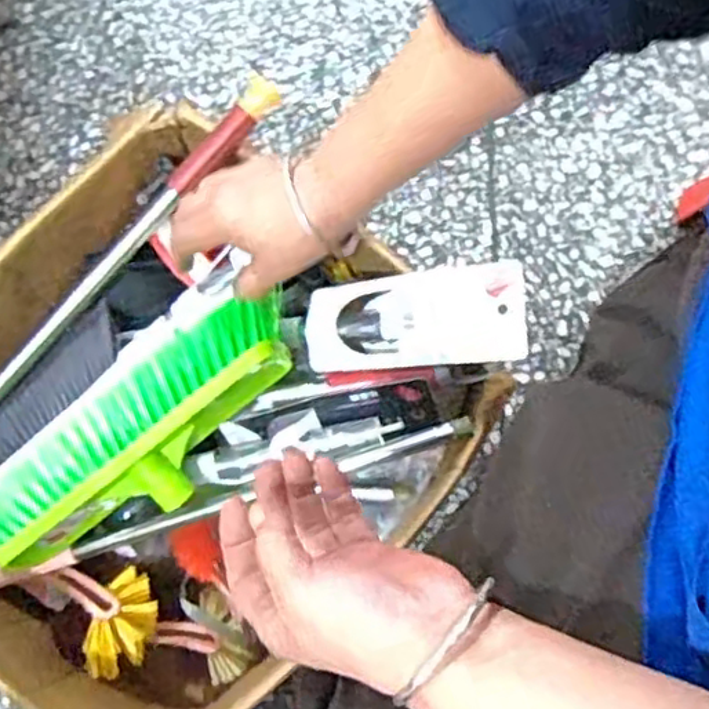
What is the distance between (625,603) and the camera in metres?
0.347

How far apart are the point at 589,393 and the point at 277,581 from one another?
0.170m

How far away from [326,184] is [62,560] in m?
0.385

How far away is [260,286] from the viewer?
523 mm

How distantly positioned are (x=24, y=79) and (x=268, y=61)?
27.2 centimetres

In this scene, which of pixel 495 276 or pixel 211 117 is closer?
pixel 495 276

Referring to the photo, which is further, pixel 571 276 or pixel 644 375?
pixel 571 276

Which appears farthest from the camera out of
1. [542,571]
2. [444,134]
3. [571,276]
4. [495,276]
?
[571,276]

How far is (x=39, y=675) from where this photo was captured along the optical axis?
0.625 meters

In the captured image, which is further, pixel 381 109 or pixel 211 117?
pixel 211 117

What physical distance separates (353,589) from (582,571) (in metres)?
0.100

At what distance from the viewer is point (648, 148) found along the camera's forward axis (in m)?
0.902

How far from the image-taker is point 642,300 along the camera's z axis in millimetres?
443

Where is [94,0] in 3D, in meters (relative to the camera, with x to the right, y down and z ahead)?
(-0.295, -0.401, 0.938)

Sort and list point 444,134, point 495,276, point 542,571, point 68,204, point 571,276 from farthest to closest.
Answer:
point 571,276
point 68,204
point 495,276
point 444,134
point 542,571

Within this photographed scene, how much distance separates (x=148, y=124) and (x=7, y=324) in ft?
0.672

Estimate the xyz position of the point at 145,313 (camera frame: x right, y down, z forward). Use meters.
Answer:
(-0.173, -0.034, 0.680)

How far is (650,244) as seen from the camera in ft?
2.878

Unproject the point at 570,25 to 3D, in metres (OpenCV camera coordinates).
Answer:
(0.097, -0.148, 0.377)

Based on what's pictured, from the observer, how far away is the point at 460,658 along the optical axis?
12.39 inches

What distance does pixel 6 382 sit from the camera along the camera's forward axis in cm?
67.7

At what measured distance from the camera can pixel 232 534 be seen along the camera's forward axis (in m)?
0.405
